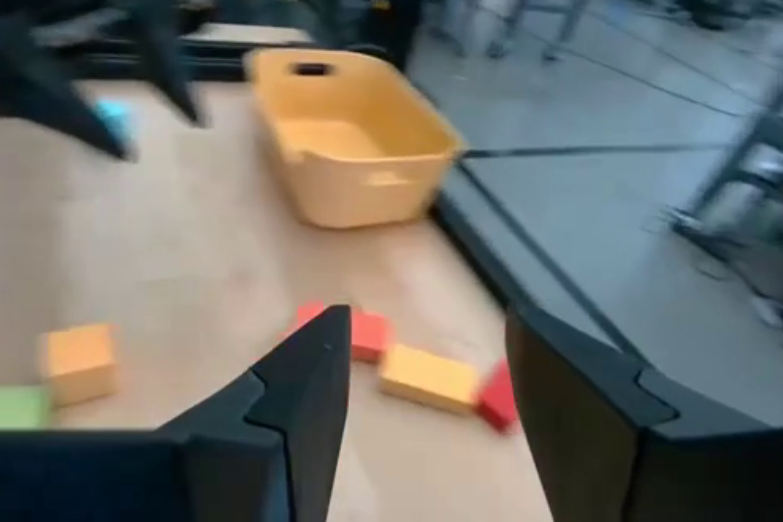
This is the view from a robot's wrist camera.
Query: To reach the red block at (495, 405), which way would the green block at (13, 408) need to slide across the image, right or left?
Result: right
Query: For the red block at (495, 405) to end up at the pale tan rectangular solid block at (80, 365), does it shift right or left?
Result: left
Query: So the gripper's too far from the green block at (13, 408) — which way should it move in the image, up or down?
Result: down
